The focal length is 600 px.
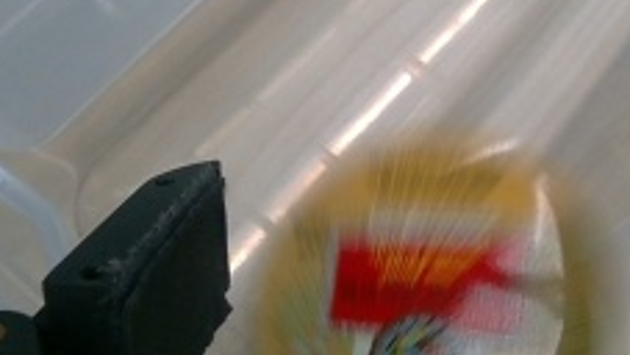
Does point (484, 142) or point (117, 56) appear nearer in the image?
point (484, 142)

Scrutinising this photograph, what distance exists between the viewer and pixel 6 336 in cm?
6.7

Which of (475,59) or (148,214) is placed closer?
(148,214)

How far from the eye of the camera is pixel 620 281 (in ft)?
0.682

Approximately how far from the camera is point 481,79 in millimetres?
242

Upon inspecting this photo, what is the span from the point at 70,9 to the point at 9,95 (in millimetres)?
45

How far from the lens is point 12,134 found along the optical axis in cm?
25.1

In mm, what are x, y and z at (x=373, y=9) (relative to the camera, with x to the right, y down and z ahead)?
(26, -72, 257)

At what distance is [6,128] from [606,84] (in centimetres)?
24.1

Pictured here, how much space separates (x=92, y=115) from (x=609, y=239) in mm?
206

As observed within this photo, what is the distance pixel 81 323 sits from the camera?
0.223 feet

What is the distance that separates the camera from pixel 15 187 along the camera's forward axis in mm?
242

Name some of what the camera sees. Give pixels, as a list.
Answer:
- can (428,314)

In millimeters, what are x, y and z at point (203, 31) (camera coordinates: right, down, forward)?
(-46, -62, 260)

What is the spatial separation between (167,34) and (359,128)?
92 mm

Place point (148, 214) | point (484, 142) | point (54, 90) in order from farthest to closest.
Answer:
1. point (54, 90)
2. point (484, 142)
3. point (148, 214)

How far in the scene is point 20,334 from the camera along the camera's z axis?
0.067 m

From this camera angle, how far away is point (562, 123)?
23.2cm
